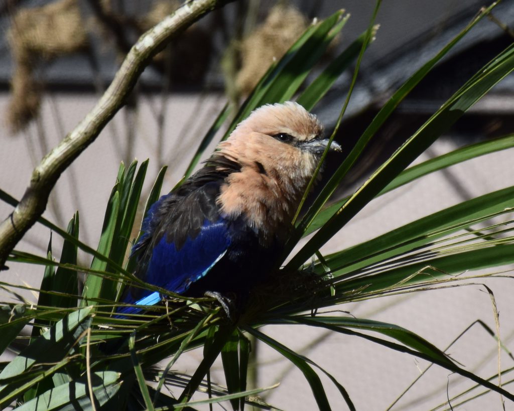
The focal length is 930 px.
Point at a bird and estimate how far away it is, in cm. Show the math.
Pixel: (229, 211)
Edge pixels: (123, 316), (314, 115)
Size in pixels = √((314 - 123)² + (316 - 115)²) = 277 px
Real size ≈ 22.0 cm
Depth = focal length · real size / size in pixels = 930 · 22.0 / 277 = 73.9 cm
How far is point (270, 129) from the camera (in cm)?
77.8
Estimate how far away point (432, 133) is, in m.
0.556
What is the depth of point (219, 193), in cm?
73.2
